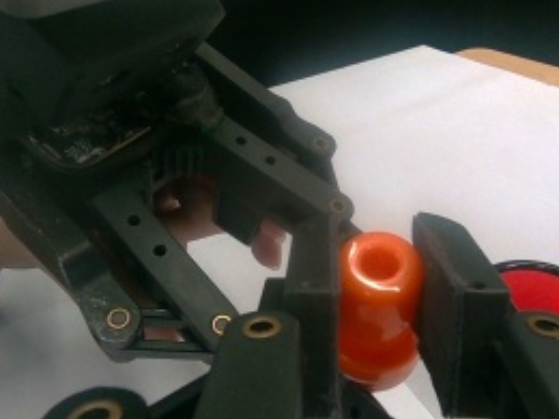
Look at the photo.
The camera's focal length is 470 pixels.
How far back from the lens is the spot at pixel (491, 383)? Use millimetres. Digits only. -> 68
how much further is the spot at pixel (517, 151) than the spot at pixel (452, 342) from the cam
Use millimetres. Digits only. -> 276
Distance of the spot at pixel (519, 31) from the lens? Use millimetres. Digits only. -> 1272
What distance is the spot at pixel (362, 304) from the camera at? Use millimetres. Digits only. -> 84
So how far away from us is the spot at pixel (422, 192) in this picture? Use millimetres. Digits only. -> 320
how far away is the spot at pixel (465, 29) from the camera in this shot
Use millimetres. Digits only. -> 1164
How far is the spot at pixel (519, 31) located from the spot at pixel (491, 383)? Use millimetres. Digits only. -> 1469
